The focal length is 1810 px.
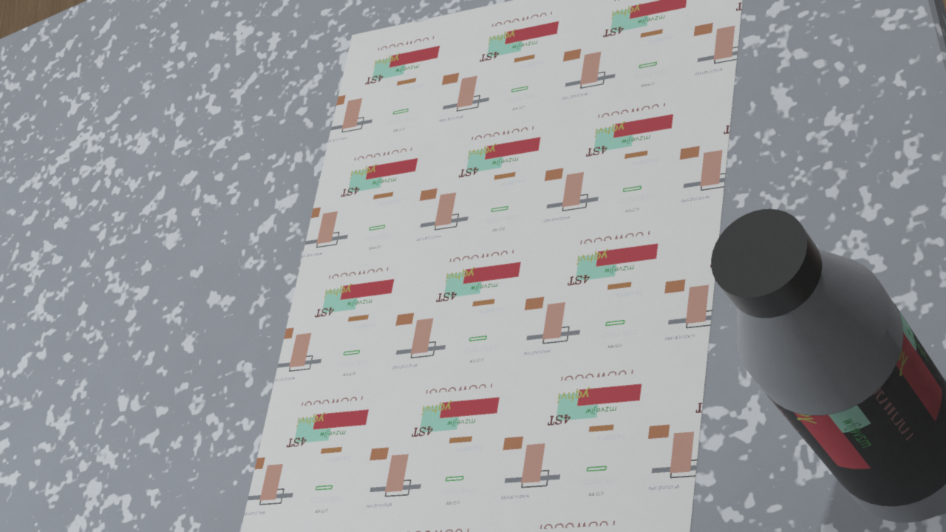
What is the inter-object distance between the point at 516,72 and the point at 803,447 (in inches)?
9.88

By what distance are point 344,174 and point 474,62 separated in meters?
0.081

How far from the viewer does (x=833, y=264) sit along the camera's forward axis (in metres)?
0.546

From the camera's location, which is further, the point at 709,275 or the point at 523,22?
the point at 523,22

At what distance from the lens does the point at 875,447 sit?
58.2 centimetres

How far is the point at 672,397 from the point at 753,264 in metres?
0.179

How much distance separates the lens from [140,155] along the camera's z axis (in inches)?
36.92

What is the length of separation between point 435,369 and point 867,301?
0.260m

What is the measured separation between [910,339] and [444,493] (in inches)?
9.11

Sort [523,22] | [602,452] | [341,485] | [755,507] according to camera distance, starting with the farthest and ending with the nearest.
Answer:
[523,22] → [341,485] → [602,452] → [755,507]

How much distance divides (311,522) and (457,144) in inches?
7.36

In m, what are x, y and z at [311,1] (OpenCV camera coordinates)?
(-0.083, -0.136, 0.931)

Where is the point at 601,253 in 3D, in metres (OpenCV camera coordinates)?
(0.054, -0.005, 0.755)

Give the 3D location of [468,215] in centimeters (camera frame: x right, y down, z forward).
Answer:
(-0.2, -2.2, 80.3)

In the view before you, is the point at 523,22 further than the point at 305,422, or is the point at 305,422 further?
the point at 523,22

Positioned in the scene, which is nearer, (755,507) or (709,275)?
(755,507)

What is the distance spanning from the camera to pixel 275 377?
31.96 inches

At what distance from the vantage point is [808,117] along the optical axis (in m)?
0.738

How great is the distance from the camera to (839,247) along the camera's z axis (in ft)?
2.295

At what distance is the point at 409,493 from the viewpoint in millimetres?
743

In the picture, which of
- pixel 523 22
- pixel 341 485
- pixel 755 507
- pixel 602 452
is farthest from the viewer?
pixel 523 22

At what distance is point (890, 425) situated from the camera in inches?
22.64

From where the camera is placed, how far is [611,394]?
0.717 m
